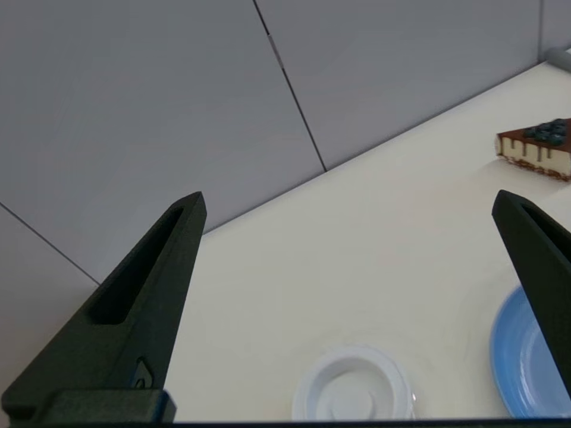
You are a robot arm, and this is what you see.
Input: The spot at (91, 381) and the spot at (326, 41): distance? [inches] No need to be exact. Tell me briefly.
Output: The Euclidean distance from the spot at (91, 381) to the spot at (326, 41) measures 20 in.
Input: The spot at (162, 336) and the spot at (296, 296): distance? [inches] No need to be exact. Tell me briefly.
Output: The Euclidean distance from the spot at (162, 336) to the spot at (296, 296) measures 15 in.
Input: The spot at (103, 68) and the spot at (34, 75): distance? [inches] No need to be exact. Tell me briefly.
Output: The Euclidean distance from the spot at (103, 68) to the spot at (34, 75) measures 3 in.
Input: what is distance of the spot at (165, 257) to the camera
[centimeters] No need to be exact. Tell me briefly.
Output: From the viewpoint of this photo, the spot at (165, 257) is 9 cm away.
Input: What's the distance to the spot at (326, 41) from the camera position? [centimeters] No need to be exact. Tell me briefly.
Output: The spot at (326, 41) lies at roughly 50 cm from the camera.
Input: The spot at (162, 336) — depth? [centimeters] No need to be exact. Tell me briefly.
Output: In camera coordinates, the spot at (162, 336) has a depth of 9 cm.
